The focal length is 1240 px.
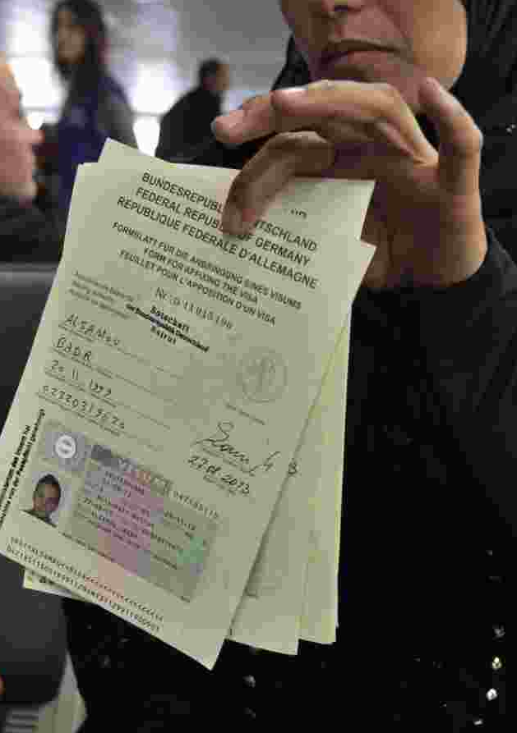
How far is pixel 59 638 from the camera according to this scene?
1.47m

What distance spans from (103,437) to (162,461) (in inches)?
1.6

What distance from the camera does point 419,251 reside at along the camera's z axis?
75 cm

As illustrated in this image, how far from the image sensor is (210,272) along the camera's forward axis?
0.73 meters

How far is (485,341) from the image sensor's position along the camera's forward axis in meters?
0.75

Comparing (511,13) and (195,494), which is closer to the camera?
(195,494)

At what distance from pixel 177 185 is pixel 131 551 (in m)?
0.22

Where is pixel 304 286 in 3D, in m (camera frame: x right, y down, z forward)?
(0.03, -0.05, 0.71)

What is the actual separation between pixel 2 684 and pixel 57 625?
89mm

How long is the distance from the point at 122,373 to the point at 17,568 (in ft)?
2.72

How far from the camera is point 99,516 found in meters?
0.75

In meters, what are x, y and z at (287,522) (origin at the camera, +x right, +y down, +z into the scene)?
(0.02, 0.09, 0.72)

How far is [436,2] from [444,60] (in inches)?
1.6

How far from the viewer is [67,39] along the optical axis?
4006 millimetres

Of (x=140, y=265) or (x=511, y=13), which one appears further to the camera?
(x=511, y=13)

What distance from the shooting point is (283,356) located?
71 cm

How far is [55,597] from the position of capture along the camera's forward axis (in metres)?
1.44

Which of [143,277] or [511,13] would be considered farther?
[511,13]

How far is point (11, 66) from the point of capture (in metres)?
2.15

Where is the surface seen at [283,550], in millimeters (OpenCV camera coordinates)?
(14, 108, 726)

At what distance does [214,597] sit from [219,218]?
225 mm
